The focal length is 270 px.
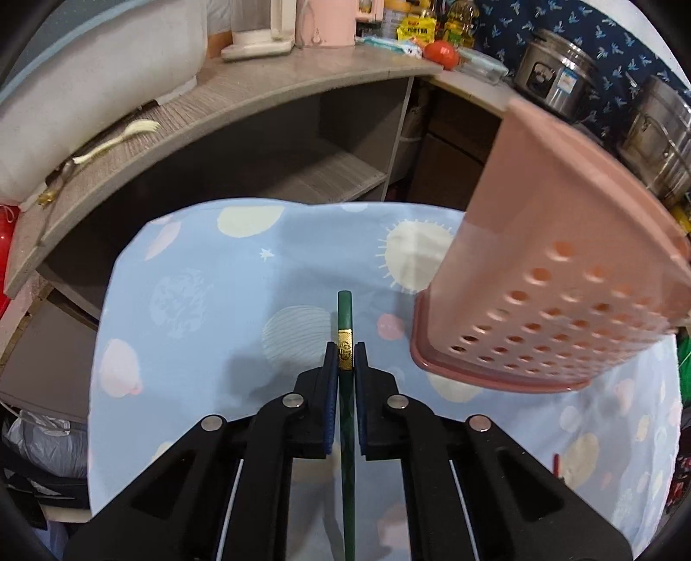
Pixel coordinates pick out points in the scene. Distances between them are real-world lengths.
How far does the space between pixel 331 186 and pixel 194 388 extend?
0.614 meters

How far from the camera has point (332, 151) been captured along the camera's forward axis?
2.452 ft

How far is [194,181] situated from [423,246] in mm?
658

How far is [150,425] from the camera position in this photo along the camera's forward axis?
0.392 feet

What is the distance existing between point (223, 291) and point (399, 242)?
132mm

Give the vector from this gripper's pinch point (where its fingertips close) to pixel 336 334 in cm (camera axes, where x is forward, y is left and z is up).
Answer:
(3.0, 0.5, 0.1)

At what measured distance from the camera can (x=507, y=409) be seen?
14.3cm

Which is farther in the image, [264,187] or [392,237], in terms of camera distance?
[264,187]

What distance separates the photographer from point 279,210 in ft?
0.652

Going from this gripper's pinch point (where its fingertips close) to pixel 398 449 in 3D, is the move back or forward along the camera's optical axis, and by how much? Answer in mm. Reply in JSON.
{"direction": "back", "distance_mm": 69}

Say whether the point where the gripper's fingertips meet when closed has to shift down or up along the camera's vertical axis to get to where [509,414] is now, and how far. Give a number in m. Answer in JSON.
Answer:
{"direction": "down", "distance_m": 0.058}

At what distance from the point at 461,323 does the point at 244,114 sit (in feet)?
0.952

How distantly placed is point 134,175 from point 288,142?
66.2 cm

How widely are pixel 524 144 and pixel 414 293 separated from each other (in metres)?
0.132

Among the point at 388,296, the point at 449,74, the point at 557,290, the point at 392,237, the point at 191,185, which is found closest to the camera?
the point at 557,290

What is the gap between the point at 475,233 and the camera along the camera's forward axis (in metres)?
0.104

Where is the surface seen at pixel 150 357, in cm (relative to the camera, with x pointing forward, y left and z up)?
(14.0, 13.3, -5.3)

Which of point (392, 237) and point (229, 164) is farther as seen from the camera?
point (229, 164)

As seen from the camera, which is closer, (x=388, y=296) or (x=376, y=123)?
(x=388, y=296)

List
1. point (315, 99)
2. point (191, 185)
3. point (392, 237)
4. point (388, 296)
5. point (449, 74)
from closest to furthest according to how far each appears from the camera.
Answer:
point (388, 296) → point (392, 237) → point (449, 74) → point (191, 185) → point (315, 99)

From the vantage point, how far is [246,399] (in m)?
0.137

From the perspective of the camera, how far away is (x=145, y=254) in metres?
0.178

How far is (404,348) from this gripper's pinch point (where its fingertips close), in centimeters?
5.1

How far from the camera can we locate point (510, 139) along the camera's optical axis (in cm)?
7.2

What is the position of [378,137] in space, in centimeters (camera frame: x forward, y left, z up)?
(63.4, -8.7, 38.2)

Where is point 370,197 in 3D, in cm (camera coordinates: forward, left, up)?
(77.3, -7.4, 24.8)

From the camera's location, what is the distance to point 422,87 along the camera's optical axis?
53.5cm
